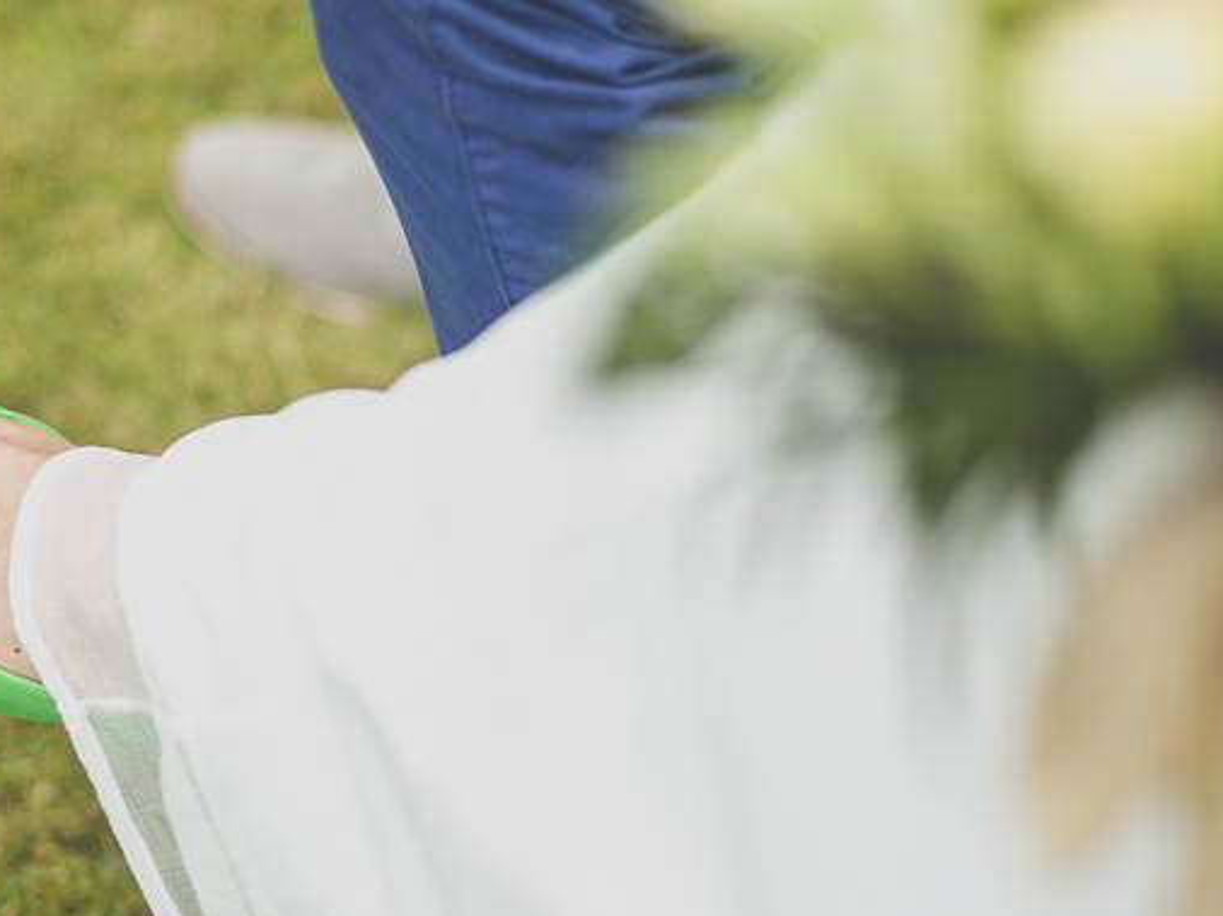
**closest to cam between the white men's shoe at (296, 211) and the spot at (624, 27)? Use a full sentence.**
Between the white men's shoe at (296, 211) and the spot at (624, 27), the one more in the foreground is the spot at (624, 27).

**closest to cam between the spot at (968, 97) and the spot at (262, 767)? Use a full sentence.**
Between the spot at (968, 97) and the spot at (262, 767), the one more in the foreground is the spot at (968, 97).

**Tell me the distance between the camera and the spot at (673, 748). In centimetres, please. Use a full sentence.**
The distance from the camera to the spot at (673, 748) is 37.6 cm.

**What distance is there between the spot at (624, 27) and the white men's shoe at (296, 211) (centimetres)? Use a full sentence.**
distance from the spot at (624, 27) to the white men's shoe at (296, 211) is roughly 34.1 cm

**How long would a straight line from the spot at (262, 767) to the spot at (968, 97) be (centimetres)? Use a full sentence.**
The Euclidean distance from the spot at (262, 767) to the spot at (968, 97) measures 22.3 cm.

